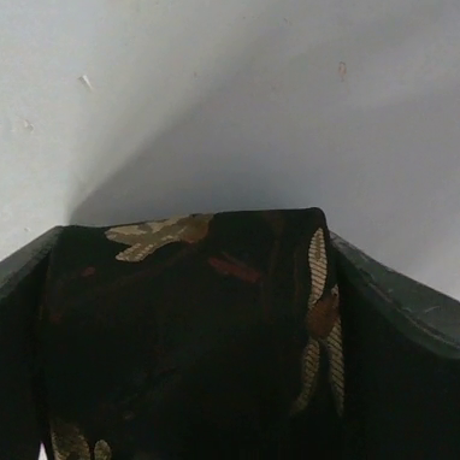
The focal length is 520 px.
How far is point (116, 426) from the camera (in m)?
0.103
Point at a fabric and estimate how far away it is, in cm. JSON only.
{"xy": [192, 326], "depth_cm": 10.1}
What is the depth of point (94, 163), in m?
0.142
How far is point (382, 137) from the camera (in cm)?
13.8
